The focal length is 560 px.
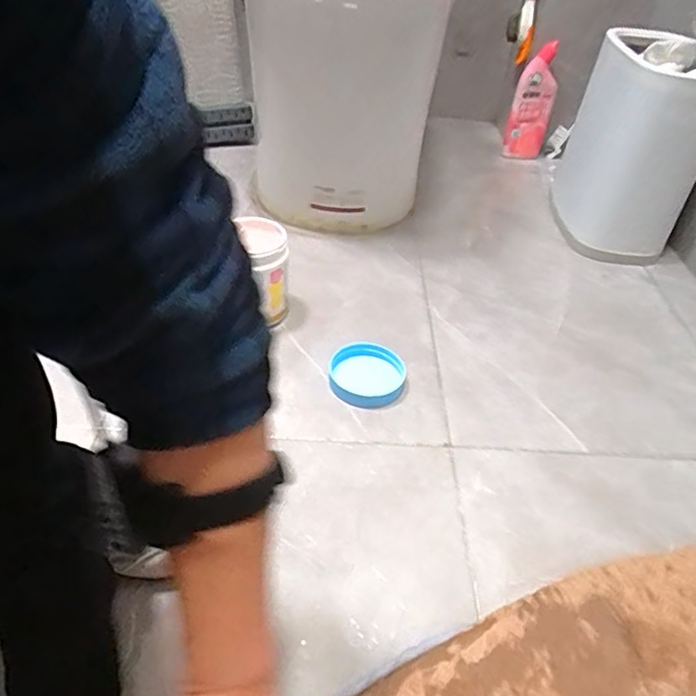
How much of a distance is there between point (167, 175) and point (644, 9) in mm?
797

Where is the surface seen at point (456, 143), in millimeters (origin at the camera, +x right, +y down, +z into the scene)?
(234, -441, 1210)

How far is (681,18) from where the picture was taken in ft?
2.317

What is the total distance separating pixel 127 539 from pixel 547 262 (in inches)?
31.56

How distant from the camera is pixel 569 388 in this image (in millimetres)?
719

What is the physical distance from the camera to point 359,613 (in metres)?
0.501

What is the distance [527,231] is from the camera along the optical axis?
3.312ft

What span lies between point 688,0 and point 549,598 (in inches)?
27.87

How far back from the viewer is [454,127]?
1.217m

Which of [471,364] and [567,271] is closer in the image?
[471,364]

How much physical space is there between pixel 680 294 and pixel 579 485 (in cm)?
42.1

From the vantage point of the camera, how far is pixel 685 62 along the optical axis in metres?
0.767

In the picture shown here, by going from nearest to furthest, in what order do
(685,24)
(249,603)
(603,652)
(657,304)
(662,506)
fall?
1. (249,603)
2. (603,652)
3. (662,506)
4. (685,24)
5. (657,304)

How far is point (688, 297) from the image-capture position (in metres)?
0.849

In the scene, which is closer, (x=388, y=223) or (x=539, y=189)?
(x=388, y=223)

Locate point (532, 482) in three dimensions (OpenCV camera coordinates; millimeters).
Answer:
(202, 148, 615)

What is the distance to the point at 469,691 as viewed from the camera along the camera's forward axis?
0.376 m

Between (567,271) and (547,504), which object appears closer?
(547,504)

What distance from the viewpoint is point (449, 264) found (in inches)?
36.40

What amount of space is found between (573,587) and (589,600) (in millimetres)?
17

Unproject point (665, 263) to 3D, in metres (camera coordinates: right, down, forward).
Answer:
(0.516, -0.137, 0.911)

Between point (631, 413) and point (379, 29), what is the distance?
1.850 feet

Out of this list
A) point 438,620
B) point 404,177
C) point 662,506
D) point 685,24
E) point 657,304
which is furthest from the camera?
point 404,177
